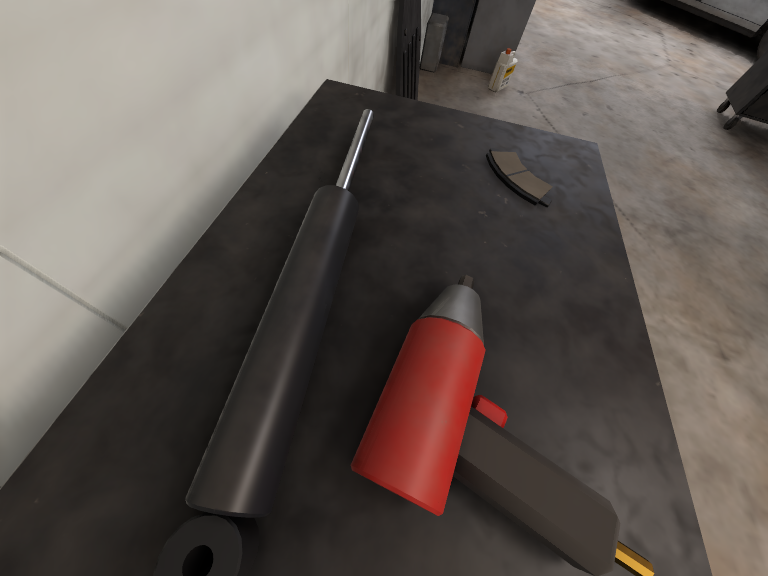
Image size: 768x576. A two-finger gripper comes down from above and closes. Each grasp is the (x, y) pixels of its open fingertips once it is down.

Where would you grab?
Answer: [[382, 353], [483, 400]]

